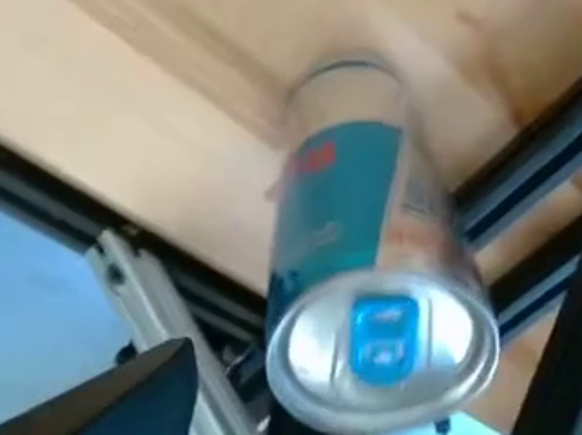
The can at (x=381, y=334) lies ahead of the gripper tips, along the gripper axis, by 0.9 inches.
